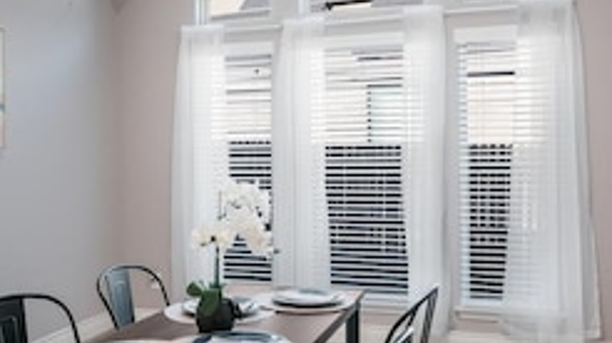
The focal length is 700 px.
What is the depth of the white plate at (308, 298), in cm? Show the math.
Opposite edges: (270, 300), (347, 300)
Real size: about 28.3 cm
Apparent size = 347 - 270 = 77 px
Depth = focal length * real size / apparent size = 700 * 28.3 / 77 = 257.3 cm
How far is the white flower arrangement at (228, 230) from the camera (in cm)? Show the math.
Opposite edges: (229, 180), (220, 300)
Real size: about 38.5 cm
Apparent size = sqrt((229 - 220)^2 + (300 - 180)^2) = 120 px
Depth = focal length * real size / apparent size = 700 * 38.5 / 120 = 224.6 cm
